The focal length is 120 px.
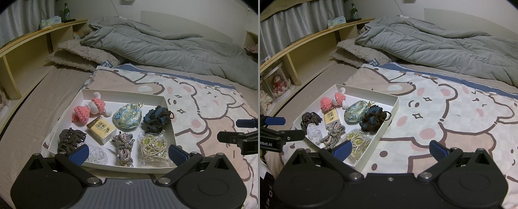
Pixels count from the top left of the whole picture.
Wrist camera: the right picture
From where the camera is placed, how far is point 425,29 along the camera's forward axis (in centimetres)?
74.7

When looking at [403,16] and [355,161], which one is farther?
[403,16]

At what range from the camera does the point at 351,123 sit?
380mm

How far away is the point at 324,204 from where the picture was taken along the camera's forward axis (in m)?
0.032

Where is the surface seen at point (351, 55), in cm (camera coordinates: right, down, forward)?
(-27.6, -39.0, 73.7)

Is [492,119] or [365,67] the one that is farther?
[365,67]

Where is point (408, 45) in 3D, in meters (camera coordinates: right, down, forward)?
(0.101, -0.400, 0.640)

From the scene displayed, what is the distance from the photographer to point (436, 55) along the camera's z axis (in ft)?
2.020

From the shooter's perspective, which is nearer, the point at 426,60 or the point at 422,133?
the point at 422,133

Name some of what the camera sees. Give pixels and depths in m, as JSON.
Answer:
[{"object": "cartoon-bear sheet", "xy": [445, 112], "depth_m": 0.375}]

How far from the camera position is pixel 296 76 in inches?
21.73

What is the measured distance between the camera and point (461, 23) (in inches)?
28.30

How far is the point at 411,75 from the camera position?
0.546 metres

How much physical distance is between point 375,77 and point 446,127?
1.343 feet

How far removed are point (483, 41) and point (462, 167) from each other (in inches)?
41.16

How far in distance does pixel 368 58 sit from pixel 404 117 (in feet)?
1.627

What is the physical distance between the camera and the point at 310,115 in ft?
1.172

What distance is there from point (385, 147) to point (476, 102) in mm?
384
